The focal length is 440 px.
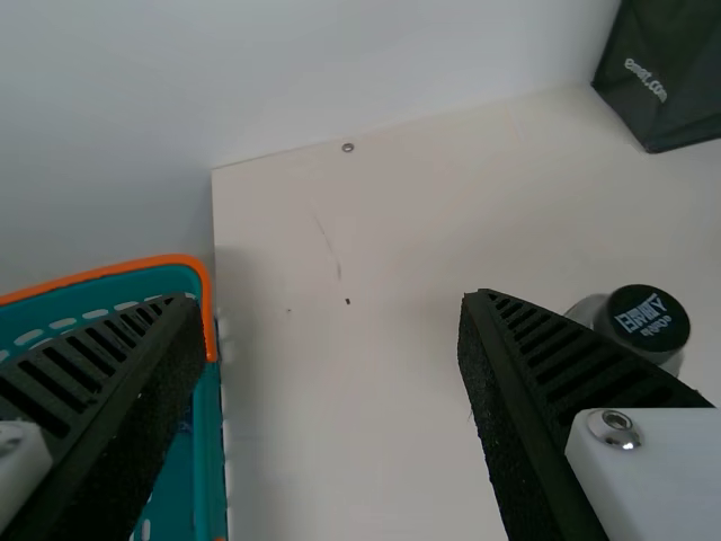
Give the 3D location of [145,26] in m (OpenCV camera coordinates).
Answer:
(-0.198, -0.218, 0.400)

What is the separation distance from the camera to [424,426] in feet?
1.178

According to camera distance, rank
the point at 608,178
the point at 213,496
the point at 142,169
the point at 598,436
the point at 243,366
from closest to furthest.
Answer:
the point at 598,436, the point at 213,496, the point at 243,366, the point at 608,178, the point at 142,169

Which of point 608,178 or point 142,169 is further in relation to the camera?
point 142,169

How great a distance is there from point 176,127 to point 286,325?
25.9 centimetres

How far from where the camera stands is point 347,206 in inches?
19.19

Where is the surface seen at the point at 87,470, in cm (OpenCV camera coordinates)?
(-4.2, 3.1, 6.6)

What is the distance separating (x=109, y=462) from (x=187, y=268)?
0.361 m

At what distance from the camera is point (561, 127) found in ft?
1.684

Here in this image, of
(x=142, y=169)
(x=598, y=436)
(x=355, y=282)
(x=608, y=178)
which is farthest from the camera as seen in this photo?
(x=142, y=169)

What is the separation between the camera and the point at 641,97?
0.473m

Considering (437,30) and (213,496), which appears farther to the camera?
(437,30)

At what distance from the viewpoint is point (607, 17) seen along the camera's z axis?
1.583 feet

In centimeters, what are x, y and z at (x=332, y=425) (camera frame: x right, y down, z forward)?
(-2.3, 13.5, 36.8)

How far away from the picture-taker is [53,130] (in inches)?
18.20

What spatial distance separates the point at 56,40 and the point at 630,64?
1.904ft

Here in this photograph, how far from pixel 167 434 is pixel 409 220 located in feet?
1.288

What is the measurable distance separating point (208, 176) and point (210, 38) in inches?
6.91

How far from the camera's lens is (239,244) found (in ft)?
1.570

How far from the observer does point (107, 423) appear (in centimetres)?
7.5

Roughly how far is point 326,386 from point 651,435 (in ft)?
1.114

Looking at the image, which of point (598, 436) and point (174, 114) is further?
point (174, 114)

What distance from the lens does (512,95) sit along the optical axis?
1.786 ft
